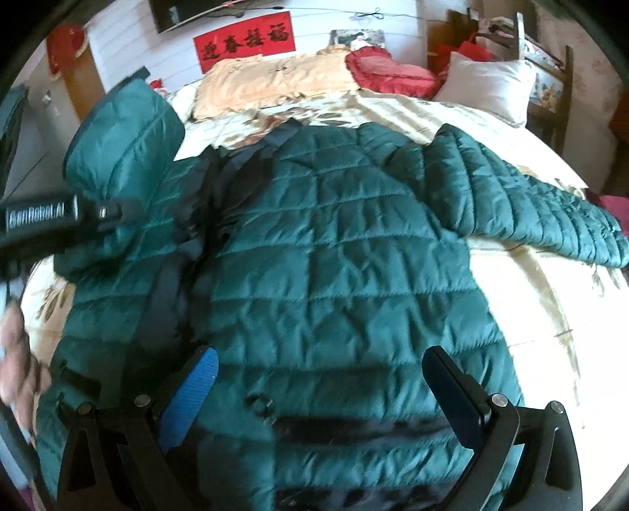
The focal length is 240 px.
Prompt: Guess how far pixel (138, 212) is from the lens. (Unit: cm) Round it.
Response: 14cm.

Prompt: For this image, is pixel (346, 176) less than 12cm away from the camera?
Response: No.

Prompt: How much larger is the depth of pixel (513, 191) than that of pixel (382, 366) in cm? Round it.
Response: 5cm.

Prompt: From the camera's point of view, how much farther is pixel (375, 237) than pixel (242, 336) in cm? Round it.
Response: 4cm.

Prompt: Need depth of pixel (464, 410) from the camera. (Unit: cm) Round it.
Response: 6cm.

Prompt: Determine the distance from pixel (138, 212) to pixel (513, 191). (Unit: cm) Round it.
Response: 33cm.

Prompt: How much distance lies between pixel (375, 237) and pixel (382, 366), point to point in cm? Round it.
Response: 10cm.

